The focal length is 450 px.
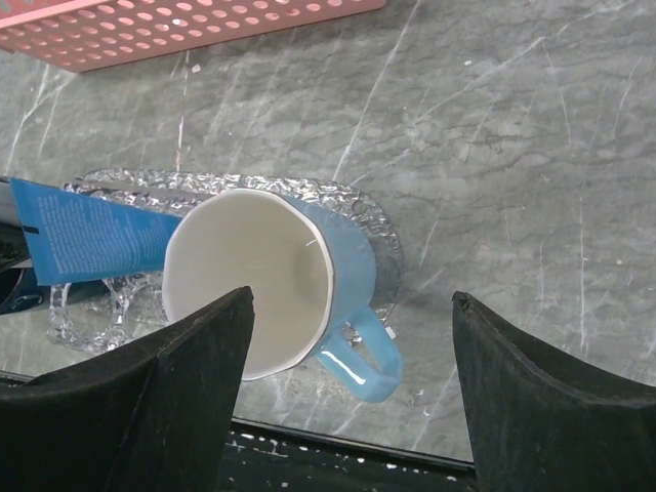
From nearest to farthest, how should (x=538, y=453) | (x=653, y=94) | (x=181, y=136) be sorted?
1. (x=538, y=453)
2. (x=653, y=94)
3. (x=181, y=136)

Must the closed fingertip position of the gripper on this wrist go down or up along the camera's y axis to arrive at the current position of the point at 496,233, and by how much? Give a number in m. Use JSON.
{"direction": "up", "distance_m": 0.026}

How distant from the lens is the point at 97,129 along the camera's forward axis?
37.7 cm

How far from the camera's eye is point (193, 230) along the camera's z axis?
208mm

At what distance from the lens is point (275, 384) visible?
0.315 meters

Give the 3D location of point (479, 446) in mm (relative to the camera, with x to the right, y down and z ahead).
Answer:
(38, 50, 108)

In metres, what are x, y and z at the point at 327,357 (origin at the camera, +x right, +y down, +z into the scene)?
(0.000, 0.047, 0.190)

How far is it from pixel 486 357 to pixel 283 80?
27.2 cm

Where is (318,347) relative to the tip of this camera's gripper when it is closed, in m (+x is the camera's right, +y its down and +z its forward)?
(-0.011, 0.025, 0.038)

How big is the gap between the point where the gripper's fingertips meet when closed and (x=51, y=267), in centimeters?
12.1

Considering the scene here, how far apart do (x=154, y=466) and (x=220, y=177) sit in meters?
0.268

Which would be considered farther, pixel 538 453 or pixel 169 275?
pixel 169 275

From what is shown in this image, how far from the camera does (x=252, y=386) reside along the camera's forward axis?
32.1 centimetres

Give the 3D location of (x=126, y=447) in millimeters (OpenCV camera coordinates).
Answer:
(-33, 33, 75)

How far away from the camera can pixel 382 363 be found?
0.212 m

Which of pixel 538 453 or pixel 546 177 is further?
pixel 546 177

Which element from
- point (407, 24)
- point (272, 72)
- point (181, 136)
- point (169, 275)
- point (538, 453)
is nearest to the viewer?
point (538, 453)

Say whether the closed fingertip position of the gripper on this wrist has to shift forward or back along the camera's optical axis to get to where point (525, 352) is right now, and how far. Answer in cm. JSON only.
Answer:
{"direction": "back", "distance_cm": 6.1}

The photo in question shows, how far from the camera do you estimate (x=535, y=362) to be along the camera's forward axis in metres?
0.082

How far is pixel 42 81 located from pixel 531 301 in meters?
0.429

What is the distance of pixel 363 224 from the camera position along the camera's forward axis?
0.296 m

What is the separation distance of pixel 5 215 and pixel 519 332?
20.9cm

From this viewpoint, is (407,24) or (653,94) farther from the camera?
(407,24)

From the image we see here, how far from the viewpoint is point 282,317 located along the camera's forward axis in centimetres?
26.5

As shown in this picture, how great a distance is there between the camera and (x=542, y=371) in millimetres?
76

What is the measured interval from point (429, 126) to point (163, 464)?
248mm

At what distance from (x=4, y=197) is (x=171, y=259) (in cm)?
7.2
